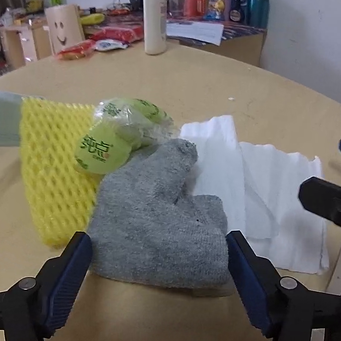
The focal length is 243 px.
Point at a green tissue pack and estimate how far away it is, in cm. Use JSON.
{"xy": [124, 133], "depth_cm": 13.8}
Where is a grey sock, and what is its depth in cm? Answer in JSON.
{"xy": [159, 224], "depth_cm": 10.8}
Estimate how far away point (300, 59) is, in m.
0.792
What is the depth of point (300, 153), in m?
0.193
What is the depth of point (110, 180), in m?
0.134
